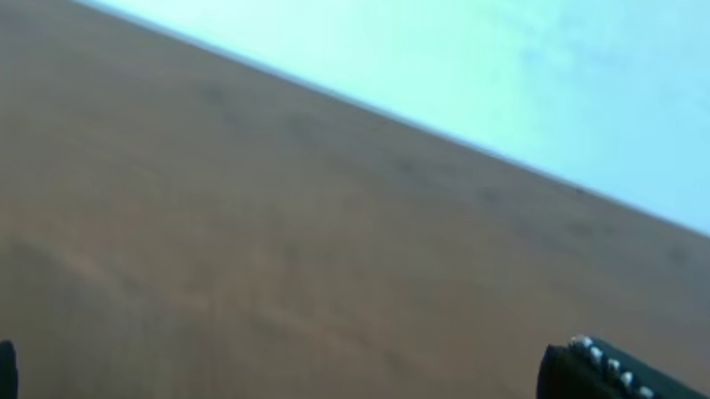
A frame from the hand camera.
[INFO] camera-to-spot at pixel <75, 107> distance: 40.5 centimetres
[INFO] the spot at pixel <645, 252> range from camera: 64.6 centimetres
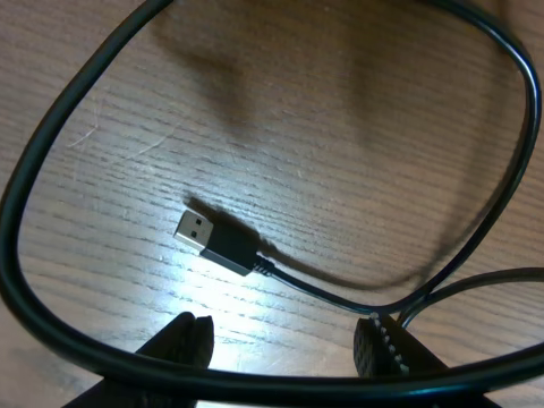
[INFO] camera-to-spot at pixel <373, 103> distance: 13.6 centimetres
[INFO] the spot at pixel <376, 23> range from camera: 12.5 centimetres
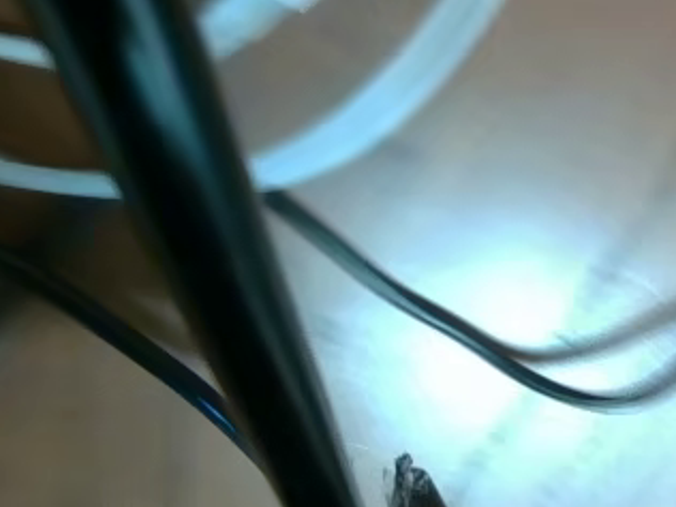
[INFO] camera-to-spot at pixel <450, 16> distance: 11.5 centimetres
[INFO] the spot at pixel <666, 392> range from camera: 15.5 centimetres
